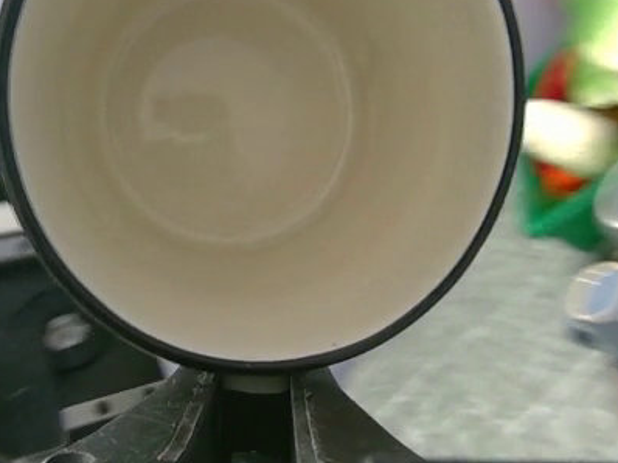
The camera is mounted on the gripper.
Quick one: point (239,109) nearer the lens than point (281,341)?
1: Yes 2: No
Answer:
2
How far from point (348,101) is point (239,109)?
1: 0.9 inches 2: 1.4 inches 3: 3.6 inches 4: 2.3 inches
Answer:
1
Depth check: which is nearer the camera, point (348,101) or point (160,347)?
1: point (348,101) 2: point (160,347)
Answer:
2
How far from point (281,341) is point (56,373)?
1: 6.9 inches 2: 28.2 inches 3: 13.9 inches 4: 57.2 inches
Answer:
1
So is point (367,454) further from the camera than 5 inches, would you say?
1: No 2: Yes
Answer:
1
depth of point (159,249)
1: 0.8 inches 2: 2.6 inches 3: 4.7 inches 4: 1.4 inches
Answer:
3
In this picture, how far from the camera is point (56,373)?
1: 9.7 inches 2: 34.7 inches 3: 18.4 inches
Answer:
1
